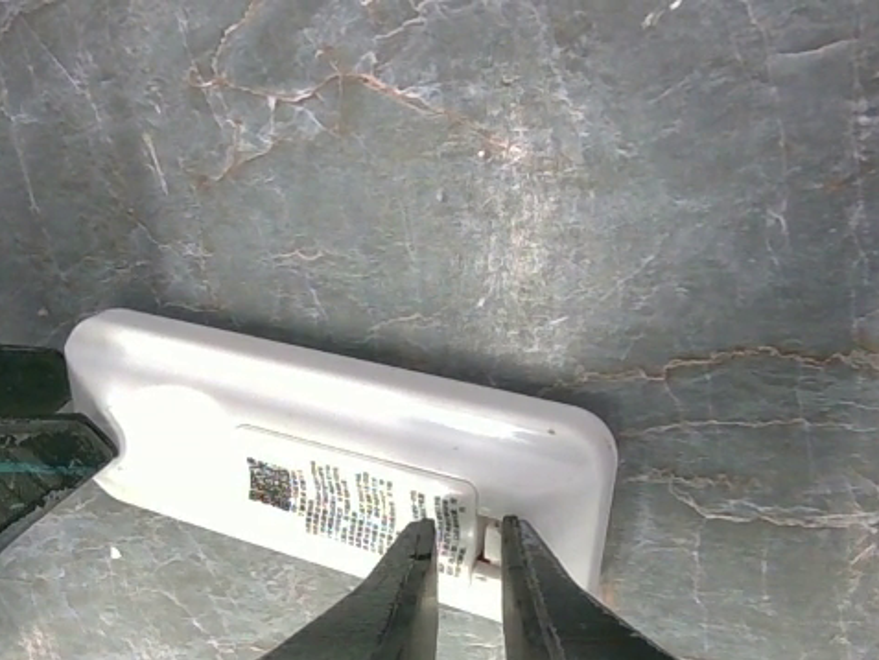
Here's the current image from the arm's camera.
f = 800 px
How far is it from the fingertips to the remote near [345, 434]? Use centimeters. From the fingertips, the distance to the remote near [345, 434] comes to 3.4 cm.
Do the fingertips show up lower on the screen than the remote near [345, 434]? Yes.
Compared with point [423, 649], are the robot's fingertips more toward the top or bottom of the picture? The robot's fingertips are closer to the top edge than point [423, 649].
